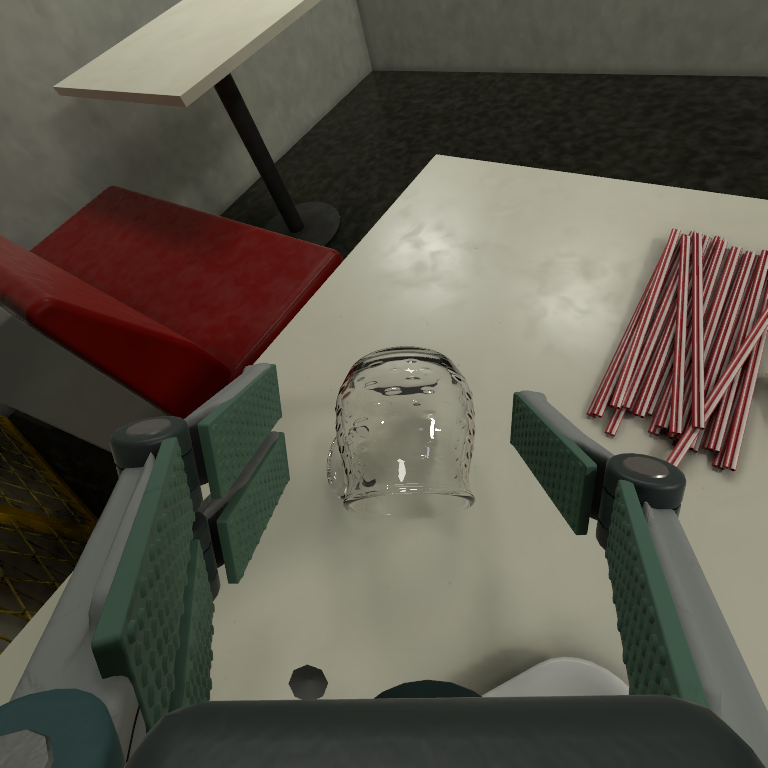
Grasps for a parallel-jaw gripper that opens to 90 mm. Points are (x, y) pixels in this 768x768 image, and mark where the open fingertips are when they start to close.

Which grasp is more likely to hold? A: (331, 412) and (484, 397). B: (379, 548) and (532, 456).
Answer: A

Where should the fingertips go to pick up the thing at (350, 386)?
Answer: [[325, 440], [487, 422]]

